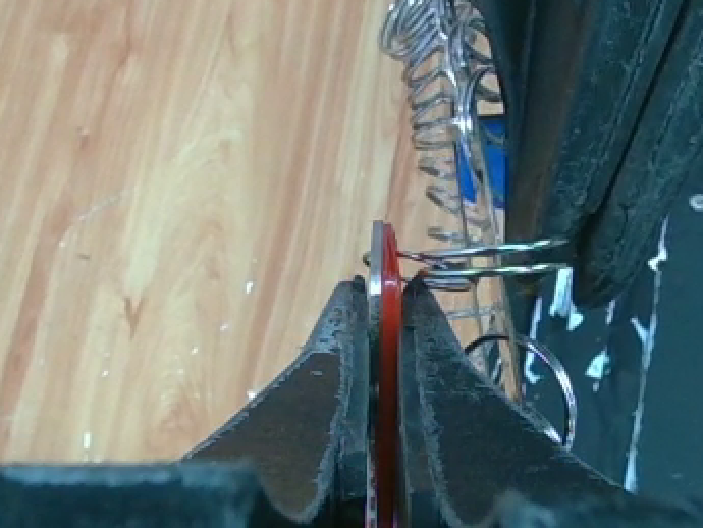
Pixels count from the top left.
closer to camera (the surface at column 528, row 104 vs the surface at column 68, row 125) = surface at column 528, row 104
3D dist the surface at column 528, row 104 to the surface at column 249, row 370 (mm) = 391
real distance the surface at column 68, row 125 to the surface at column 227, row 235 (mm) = 126
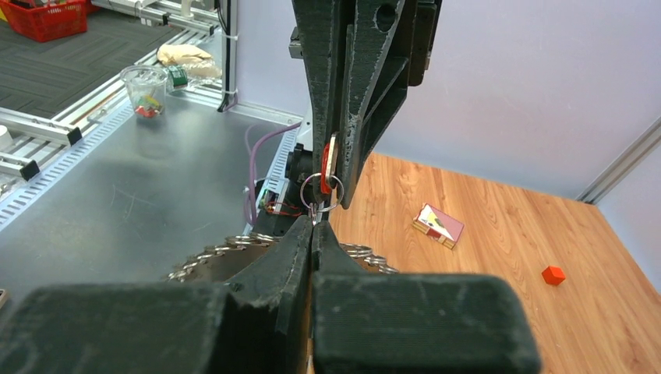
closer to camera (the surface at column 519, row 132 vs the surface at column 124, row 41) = surface at column 519, row 132
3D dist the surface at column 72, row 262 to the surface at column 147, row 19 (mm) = 988
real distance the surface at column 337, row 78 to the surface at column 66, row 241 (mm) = 555
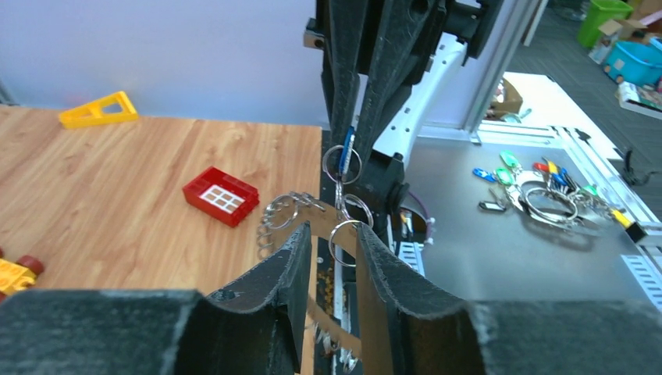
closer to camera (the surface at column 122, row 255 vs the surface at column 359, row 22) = surface at column 359, row 22
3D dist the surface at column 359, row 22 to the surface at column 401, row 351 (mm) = 135
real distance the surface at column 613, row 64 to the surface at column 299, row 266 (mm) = 4027
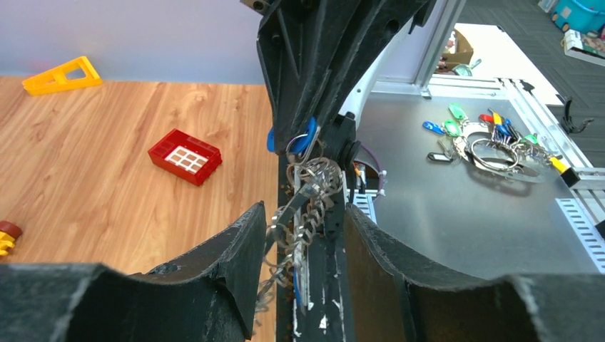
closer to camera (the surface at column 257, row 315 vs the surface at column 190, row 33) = surface at column 257, row 315
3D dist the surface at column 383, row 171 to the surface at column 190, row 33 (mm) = 486
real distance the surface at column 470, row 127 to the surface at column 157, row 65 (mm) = 695
